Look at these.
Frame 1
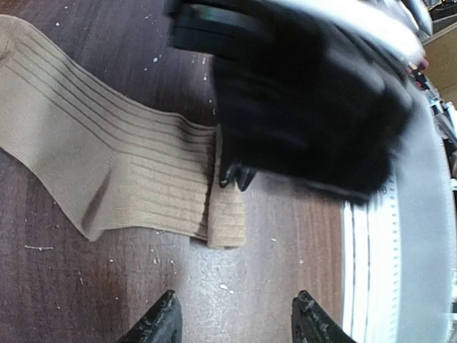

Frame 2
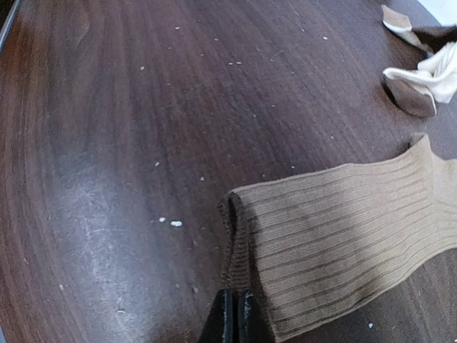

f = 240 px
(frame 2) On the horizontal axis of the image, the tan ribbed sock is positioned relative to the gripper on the right.
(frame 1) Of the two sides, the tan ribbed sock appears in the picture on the left.
